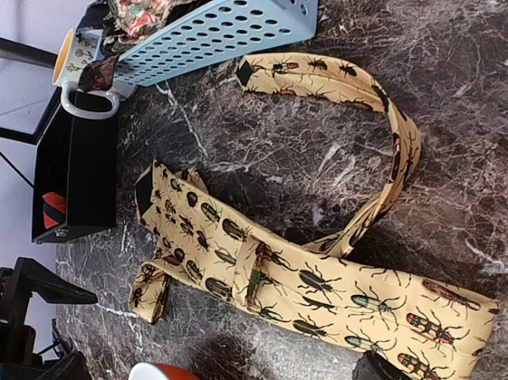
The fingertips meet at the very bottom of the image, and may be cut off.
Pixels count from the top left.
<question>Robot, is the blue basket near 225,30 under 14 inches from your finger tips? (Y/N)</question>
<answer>Y.</answer>
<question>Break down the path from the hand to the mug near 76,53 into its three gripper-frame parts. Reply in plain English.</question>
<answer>It's 7.5 inches to the left, 5.3 inches up and 13.1 inches forward.</answer>
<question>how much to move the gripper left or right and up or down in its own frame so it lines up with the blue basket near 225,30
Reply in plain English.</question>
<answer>To line the gripper up with the blue basket near 225,30 in its own frame, it should move 0.1 inches to the right and 5.0 inches up.</answer>
